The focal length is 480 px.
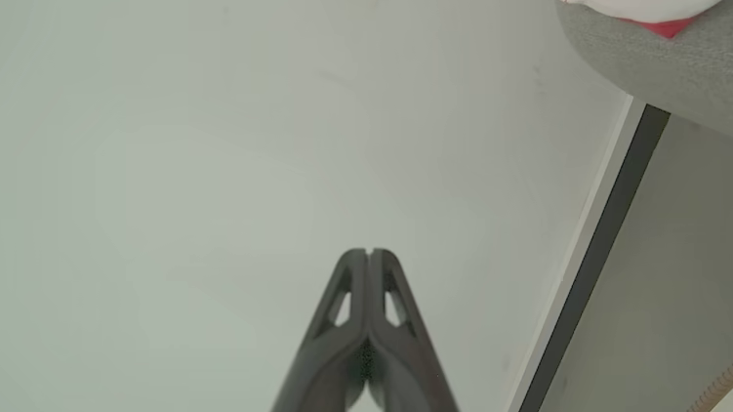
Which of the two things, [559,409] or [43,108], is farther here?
[559,409]

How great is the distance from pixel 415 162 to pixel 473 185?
91 millimetres

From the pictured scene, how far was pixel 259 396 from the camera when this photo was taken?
0.789m

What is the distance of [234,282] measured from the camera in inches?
27.98

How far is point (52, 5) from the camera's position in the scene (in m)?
0.568

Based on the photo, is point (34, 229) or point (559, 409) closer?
point (34, 229)

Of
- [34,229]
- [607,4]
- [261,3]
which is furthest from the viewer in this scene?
[34,229]

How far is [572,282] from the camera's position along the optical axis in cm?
72.9

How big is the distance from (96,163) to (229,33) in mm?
252

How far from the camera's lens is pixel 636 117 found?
63.9cm

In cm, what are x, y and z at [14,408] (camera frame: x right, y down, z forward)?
(-60.0, 34.4, 77.9)

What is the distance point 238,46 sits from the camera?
592 millimetres

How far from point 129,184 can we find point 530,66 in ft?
1.809

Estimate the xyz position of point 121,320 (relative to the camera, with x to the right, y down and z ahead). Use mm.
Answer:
(-379, 177, 726)

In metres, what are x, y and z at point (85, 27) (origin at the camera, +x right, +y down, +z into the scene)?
(-0.337, -0.213, 0.578)

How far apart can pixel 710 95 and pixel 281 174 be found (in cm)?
50.8

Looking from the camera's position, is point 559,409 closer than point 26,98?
No

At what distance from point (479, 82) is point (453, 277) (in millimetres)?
287

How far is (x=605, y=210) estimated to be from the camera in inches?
27.13

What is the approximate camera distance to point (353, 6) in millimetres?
580

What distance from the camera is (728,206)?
22.35 inches

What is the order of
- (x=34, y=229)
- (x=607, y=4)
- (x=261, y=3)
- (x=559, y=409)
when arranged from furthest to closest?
(x=559, y=409), (x=34, y=229), (x=261, y=3), (x=607, y=4)

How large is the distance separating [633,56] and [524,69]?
34.5cm
